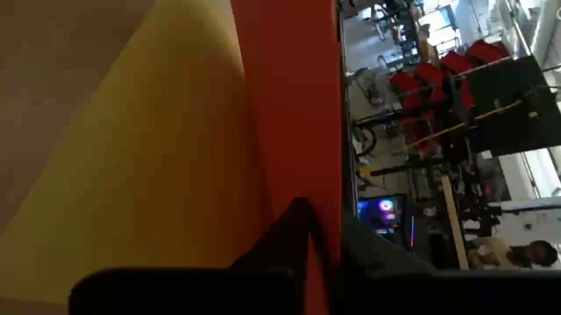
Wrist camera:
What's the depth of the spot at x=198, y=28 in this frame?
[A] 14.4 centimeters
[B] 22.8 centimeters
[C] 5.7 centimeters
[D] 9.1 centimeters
B
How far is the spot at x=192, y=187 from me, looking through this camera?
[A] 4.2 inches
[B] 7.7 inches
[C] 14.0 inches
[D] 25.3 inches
B
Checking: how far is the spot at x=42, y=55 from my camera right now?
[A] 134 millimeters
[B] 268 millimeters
A
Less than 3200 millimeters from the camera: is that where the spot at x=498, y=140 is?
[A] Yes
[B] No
A
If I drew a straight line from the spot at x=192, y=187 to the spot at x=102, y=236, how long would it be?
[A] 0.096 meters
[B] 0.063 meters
B
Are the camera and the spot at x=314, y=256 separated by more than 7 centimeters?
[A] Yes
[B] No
A
